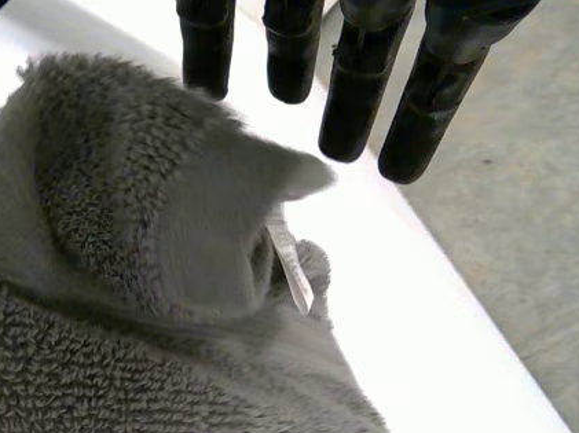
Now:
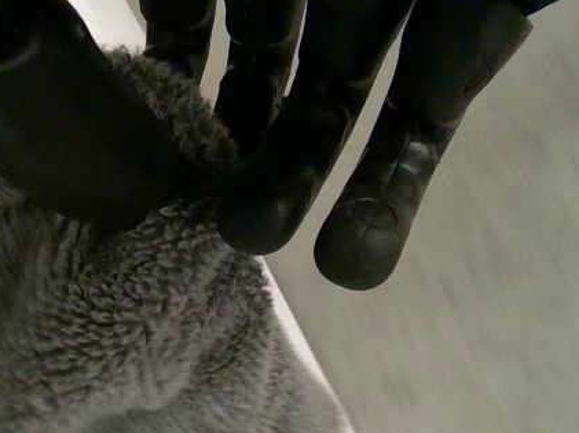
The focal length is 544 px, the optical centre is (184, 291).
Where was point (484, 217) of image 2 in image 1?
out of view
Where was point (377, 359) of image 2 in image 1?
out of view
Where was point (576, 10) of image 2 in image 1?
out of view
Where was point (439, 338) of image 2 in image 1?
out of view
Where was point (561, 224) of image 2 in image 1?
out of view
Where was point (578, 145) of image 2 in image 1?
out of view
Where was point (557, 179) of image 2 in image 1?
out of view
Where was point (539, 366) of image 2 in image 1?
out of view
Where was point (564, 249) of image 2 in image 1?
out of view
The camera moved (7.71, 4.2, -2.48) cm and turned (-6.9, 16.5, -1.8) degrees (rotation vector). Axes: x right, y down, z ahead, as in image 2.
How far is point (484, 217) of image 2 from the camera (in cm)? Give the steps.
Match in image 1: out of view, so can't triangulate
Depth by eye ~ 57.5 cm
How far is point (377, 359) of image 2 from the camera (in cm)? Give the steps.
Match in image 1: out of view, so can't triangulate
Depth by eye ~ 62.2 cm
